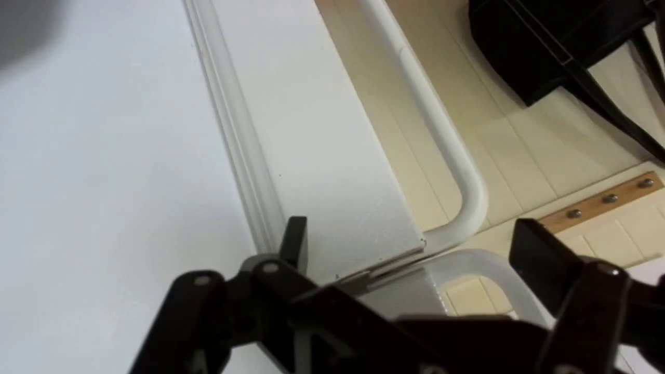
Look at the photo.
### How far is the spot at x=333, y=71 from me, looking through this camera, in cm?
23.6 cm.

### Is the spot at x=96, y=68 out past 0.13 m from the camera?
Yes.

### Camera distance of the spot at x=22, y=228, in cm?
26.5 cm.

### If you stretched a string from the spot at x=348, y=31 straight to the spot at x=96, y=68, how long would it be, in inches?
35.0 in.

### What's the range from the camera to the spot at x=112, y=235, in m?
0.248 m.

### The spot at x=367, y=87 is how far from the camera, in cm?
101.1 cm.

